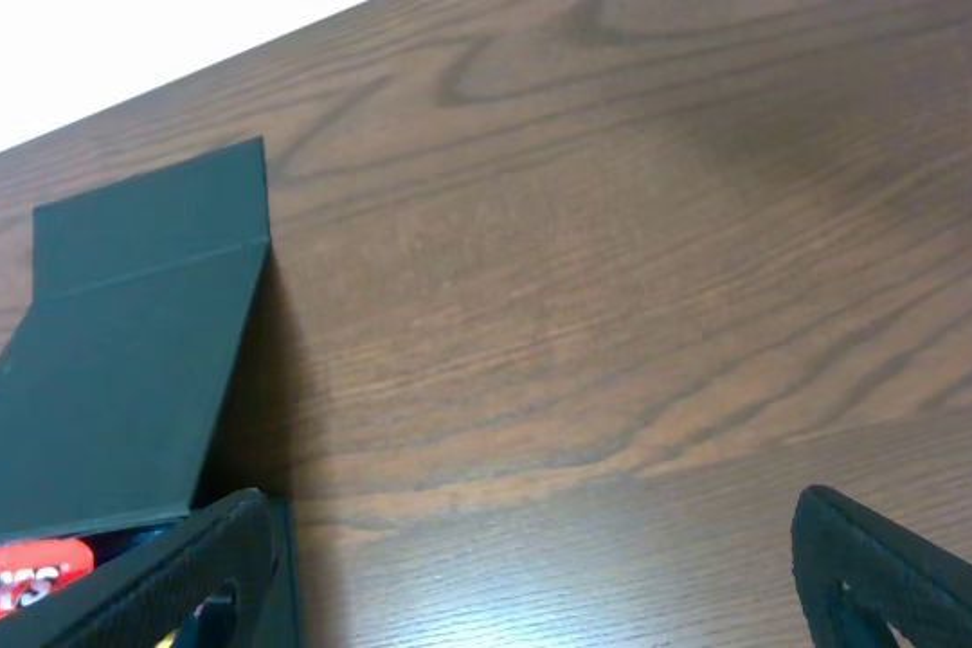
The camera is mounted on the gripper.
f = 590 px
how much do i slide the jaws over and up or down so they're lined up on the red packet
In cm, please. Answer in JSON. Count right and down as positive. -> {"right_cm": -27.4, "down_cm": 17.9}
If you want to line up with the lid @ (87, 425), is it a left or a right move? Answer in JSON. -> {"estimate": "left"}
At what distance from the camera does the red packet appear? In cm, please. Answer in JSON. -> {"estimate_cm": 30.7}
How far does the camera sit from the lid? In cm, please. Answer in JSON. -> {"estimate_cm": 33.0}
